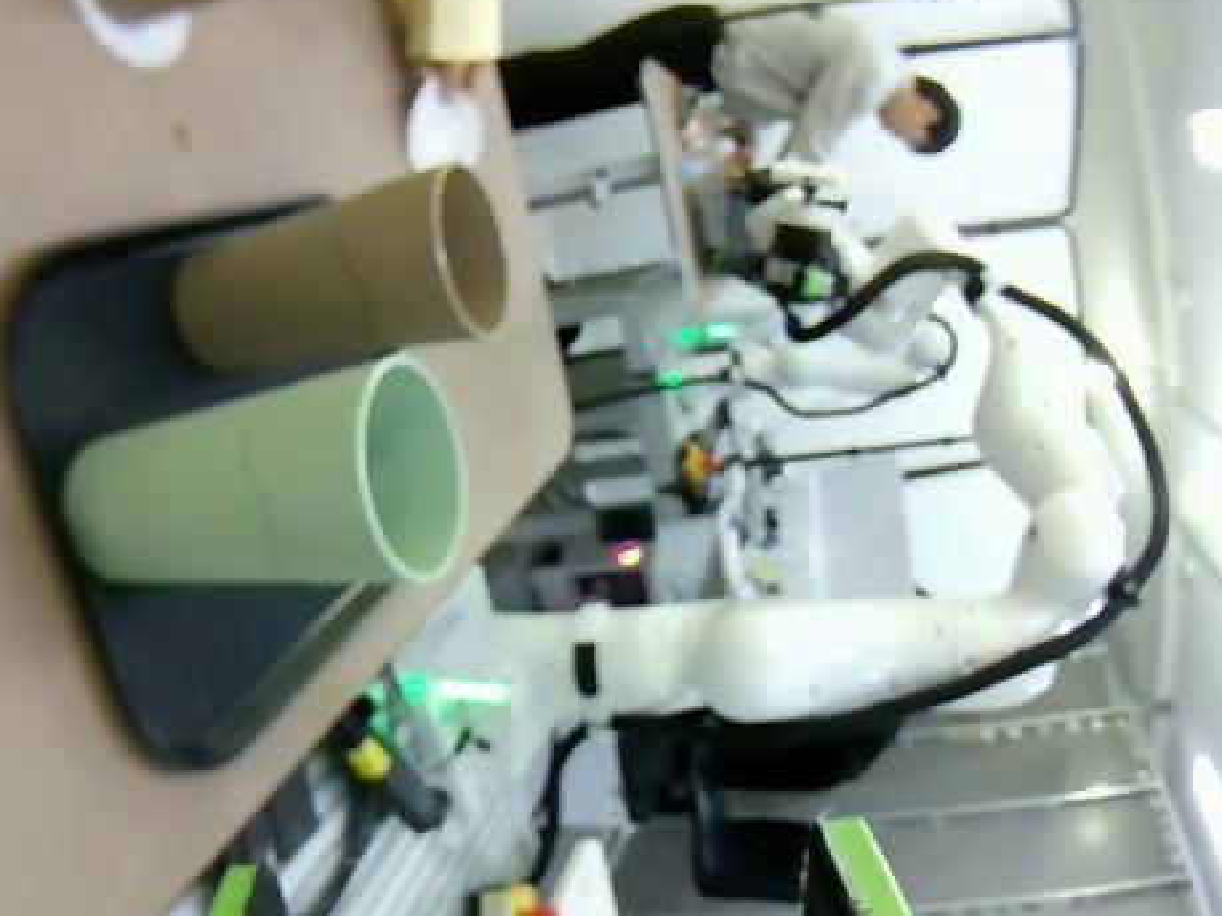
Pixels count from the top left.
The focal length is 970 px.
Would the left arm have the shorter reach to the mint cup at (267, 509), if arms stood at the photo's left and right edges?
Yes.
If the photo were rotated 360 degrees, which side would the mint cup at (267, 509) end up on, left or right?
Left.
